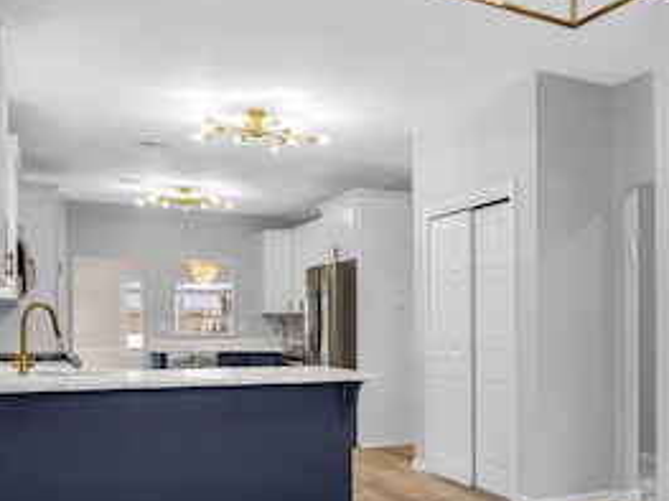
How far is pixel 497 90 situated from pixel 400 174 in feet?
9.82

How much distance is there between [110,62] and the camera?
510cm

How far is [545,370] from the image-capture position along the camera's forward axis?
4.70m

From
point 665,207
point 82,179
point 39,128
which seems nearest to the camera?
point 665,207

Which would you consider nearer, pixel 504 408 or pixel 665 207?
pixel 665 207

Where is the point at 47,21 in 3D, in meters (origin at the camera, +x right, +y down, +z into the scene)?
(-1.40, -1.14, 4.51)

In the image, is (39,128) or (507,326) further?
(39,128)

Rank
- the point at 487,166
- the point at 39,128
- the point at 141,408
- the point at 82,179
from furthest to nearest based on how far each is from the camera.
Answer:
the point at 82,179
the point at 39,128
the point at 487,166
the point at 141,408

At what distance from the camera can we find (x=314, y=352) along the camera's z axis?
27.5 ft

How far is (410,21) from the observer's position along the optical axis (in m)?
4.23

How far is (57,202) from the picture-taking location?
8423 millimetres

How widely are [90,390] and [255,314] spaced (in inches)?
255

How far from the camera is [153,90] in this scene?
5632mm

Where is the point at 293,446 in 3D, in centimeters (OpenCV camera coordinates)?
(-22, 114, 464)

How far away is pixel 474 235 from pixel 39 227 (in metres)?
4.58

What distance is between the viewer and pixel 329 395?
476 centimetres

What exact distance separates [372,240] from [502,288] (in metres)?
2.64

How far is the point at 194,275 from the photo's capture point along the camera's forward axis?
10614 millimetres

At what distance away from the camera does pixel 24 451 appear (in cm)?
421

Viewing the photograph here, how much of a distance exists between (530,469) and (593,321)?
3.35 feet

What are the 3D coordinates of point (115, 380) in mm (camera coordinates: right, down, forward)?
(-1123, 706, 4455)

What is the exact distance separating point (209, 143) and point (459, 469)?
134 inches
